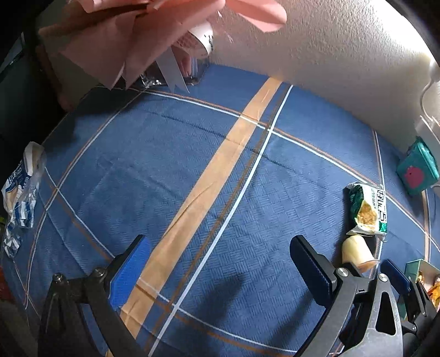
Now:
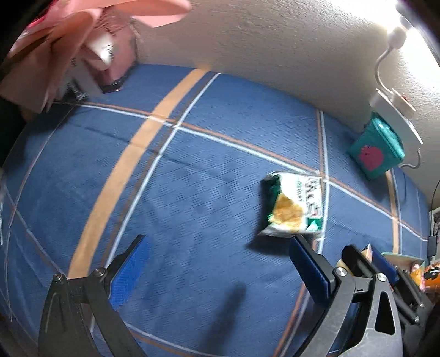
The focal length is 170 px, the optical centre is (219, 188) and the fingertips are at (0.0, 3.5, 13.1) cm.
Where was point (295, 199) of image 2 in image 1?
[372, 206]
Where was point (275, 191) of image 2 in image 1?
[358, 198]
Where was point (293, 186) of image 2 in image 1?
[369, 195]
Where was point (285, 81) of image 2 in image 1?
[348, 101]
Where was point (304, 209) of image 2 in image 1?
[377, 215]
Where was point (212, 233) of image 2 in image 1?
[311, 232]
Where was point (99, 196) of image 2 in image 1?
[193, 188]
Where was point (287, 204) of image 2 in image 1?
[367, 209]
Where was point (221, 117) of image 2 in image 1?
[305, 127]
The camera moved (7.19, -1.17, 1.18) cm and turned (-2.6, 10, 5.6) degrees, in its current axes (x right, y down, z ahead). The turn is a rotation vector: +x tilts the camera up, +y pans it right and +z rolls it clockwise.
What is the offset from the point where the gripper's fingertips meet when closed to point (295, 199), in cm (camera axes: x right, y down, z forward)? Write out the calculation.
Match in image 1: (372, 206)
Lens distortion: too large to triangulate
Depth by eye ≈ 13.8 cm
Right of the camera ≈ 6.7 cm
Down from the camera ≈ 1.0 cm
Offset = (right, down, depth) − fingertips = (6.7, 1.0, 13.8) − (0.0, 3.5, 13.1) = (6.7, -2.5, 0.7) cm
Between the fingers? no
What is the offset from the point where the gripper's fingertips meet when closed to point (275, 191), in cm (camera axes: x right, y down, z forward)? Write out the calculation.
Match in image 1: (358, 198)
Lens distortion: too large to triangulate
Depth by eye ≈ 15.0 cm
Right of the camera ≈ 5.2 cm
Down from the camera ≈ 0.3 cm
Offset = (right, down, depth) − fingertips = (5.2, 0.3, 15.0) − (0.0, 3.5, 13.1) = (5.2, -3.2, 1.9) cm
Between the fingers? no
